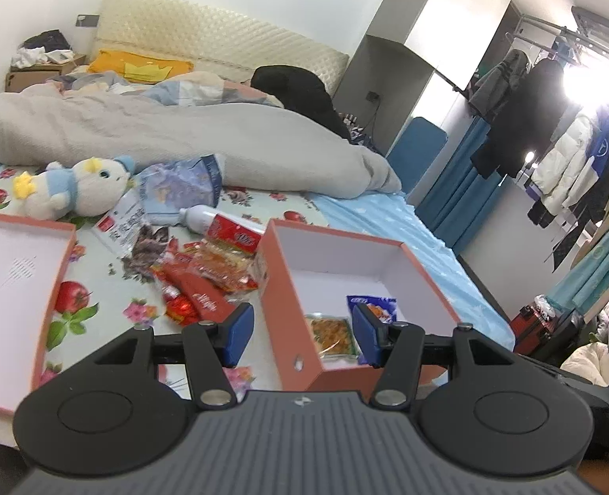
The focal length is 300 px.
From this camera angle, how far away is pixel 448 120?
2.07 metres

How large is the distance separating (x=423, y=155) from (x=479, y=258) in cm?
112.4

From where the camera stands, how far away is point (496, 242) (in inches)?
84.60

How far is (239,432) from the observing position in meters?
0.05

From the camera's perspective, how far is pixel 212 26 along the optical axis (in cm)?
144.2

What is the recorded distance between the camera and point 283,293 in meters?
0.43

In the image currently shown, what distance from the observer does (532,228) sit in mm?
1842

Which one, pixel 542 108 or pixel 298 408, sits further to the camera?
pixel 542 108

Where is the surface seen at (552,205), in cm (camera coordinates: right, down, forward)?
(112.6, -18.2, 98.2)

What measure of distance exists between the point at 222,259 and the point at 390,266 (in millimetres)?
396

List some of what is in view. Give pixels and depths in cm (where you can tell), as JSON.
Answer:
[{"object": "grey duvet", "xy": [186, 131], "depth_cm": 75.1}, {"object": "orange box lid", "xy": [52, 285], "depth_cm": 33.4}, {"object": "white tube", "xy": [198, 216], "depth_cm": 56.2}, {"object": "green-edged packet", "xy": [330, 335], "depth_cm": 50.4}, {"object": "blue-white bag", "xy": [182, 186], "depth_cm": 57.2}, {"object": "blue snack packet", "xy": [378, 305]}]

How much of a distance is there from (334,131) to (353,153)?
0.33 metres

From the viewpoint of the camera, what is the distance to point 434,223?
2.56 metres

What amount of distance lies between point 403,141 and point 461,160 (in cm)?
75.7

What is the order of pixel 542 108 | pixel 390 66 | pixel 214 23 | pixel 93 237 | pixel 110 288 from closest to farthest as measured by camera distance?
pixel 110 288, pixel 93 237, pixel 542 108, pixel 214 23, pixel 390 66

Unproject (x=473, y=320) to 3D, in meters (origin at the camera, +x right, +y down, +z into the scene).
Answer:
(0.495, 0.216, 0.747)

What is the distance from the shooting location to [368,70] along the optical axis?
2007 mm

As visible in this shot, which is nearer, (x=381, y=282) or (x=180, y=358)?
(x=180, y=358)
